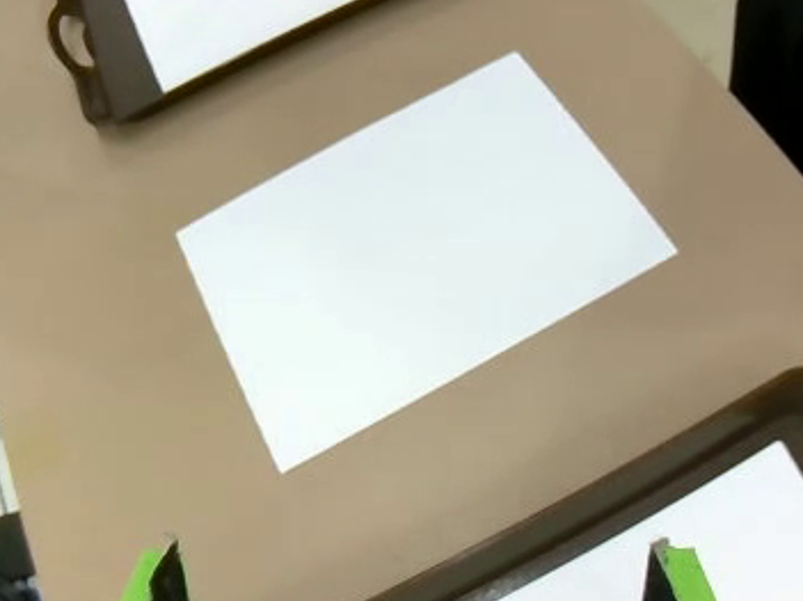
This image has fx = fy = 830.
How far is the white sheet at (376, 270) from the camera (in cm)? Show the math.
Actual size: about 25.8 cm
Edges: (228, 353), (596, 149)
Apparent size = sqrt((596 - 228)^2 + (353 - 149)^2) = 421 px
Depth = focal length * actual size / apparent size = 830 * 25.8 / 421 = 50.9 cm
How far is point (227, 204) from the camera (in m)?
0.545
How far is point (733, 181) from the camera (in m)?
0.465
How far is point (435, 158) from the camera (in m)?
0.519
